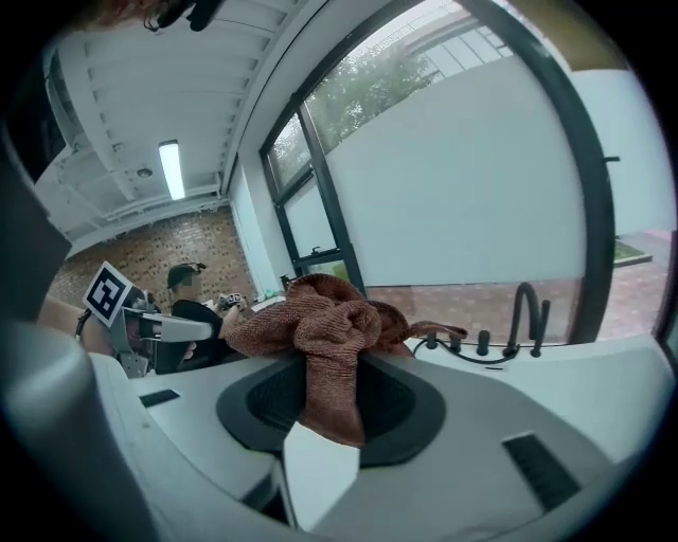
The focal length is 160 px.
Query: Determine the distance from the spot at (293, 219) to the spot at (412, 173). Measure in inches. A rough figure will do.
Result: 52 inches
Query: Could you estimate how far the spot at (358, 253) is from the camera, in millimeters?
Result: 1280 millimeters
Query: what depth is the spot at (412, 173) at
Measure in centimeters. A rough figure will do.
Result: 79 centimeters
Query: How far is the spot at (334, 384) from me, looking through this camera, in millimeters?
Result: 81 millimeters
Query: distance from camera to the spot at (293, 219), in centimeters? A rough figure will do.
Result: 174 centimeters
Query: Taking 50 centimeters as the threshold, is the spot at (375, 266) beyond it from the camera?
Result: Yes
